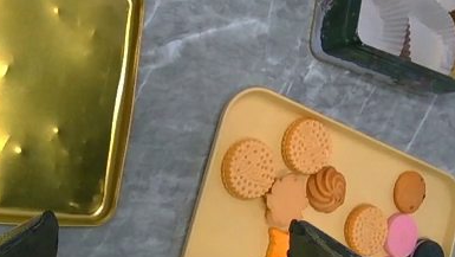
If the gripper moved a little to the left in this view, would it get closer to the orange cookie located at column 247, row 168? no
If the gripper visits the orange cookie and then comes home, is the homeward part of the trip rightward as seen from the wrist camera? no
